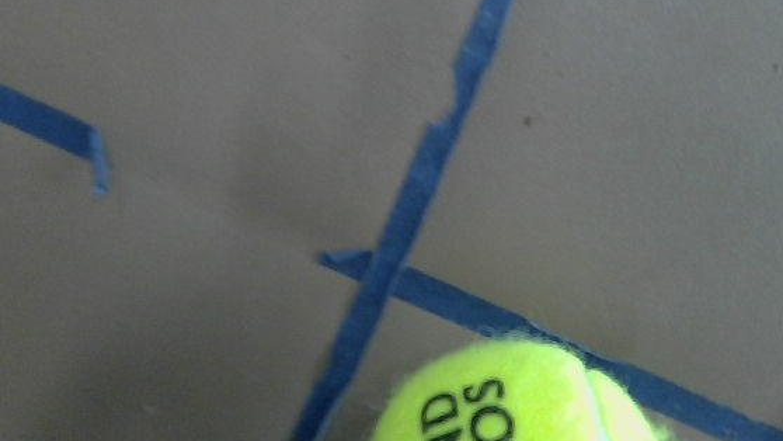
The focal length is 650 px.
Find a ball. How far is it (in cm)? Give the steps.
Position in the image: (500, 412)
Endpoints: (383, 412), (641, 412)
Size in the image = 641 - 383 = 258 px
Actual size ~ 5.9 cm
Distance from the camera = focal length * actual size / size in the image = 650 * 5.9 / 258 = 14.9 cm
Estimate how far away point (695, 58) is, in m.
0.190
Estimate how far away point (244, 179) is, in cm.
18.9
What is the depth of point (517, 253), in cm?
19.1
